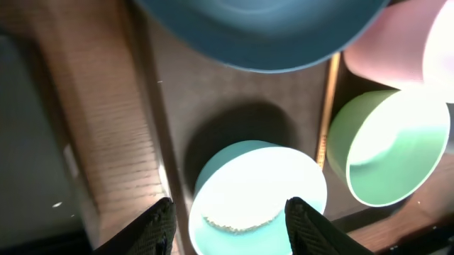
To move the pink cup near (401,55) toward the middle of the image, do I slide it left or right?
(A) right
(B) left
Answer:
B
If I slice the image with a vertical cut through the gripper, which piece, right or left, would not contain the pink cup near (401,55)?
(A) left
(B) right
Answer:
A
